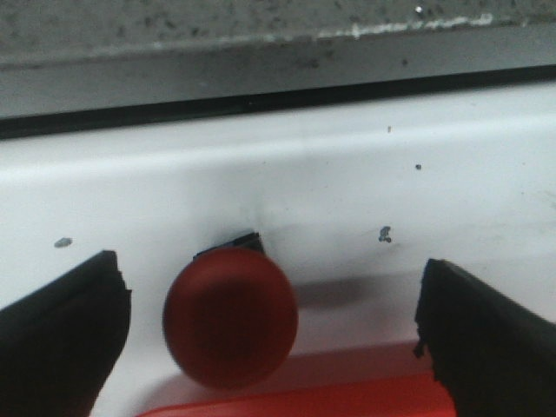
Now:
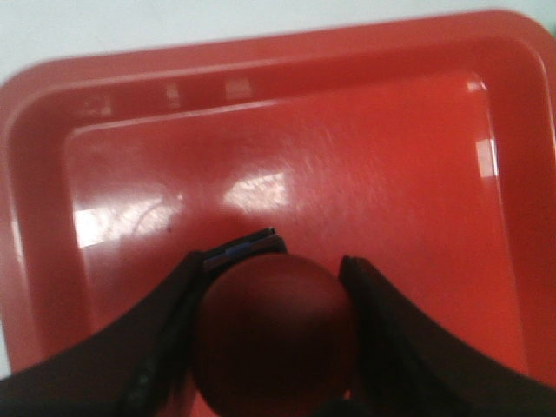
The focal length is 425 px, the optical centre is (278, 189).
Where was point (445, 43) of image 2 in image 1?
out of view
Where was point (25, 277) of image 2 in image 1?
out of view
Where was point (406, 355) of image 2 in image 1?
on the gripper
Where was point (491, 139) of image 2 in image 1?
out of view
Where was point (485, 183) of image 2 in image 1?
out of view
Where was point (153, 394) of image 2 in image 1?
on the gripper
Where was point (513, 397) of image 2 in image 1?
on the gripper
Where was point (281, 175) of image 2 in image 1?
out of view
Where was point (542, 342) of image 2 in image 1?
out of view
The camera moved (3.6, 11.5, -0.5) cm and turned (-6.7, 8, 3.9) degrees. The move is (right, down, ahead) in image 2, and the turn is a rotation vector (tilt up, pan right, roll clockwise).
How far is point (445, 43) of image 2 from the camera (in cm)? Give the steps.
Same point in image 1: out of view, so can't triangulate
Depth by eye ≈ 19.6 cm
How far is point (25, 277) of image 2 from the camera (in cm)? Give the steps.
Same point in image 1: out of view, so can't triangulate
Depth by eye ≈ 17.1 cm
